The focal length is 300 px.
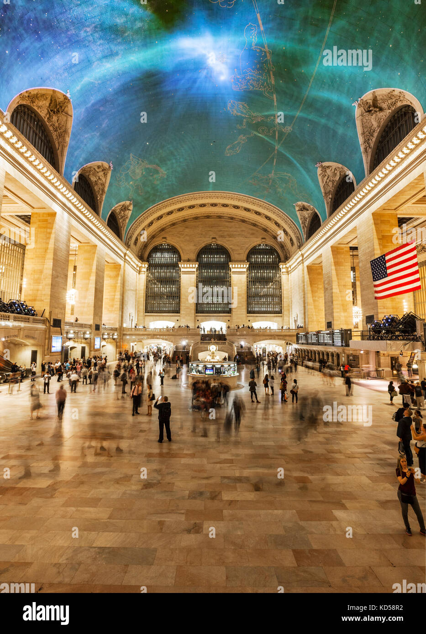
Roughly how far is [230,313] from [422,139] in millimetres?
29062

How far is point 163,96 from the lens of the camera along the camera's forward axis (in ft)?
65.9

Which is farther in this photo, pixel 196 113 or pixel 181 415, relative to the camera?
pixel 196 113

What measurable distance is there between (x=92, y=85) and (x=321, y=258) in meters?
22.1

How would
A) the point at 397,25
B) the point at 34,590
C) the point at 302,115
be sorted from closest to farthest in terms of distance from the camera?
the point at 34,590
the point at 397,25
the point at 302,115

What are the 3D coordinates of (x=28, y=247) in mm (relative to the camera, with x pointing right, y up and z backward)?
(-11398, 4285, -18875)

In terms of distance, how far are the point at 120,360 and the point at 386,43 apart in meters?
25.5

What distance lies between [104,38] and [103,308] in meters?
21.5

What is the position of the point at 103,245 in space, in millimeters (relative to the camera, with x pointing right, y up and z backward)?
(-9681, 6339, -27031)

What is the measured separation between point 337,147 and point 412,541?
76.9 feet

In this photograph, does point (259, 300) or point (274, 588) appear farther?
point (259, 300)

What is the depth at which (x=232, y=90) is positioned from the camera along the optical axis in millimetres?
20391

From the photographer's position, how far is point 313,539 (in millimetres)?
3457

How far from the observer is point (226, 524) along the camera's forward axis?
3705 mm

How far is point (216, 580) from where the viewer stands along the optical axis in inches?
111

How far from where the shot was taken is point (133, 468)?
5352 mm

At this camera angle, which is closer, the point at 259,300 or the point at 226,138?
the point at 226,138

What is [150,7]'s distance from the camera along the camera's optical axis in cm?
1427

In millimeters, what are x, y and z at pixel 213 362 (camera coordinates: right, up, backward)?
(48, -2374, -15922)

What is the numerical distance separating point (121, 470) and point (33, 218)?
741 inches

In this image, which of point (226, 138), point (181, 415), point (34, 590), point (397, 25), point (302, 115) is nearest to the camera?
point (34, 590)

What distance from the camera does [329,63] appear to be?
16078 millimetres

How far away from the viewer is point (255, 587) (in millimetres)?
2756
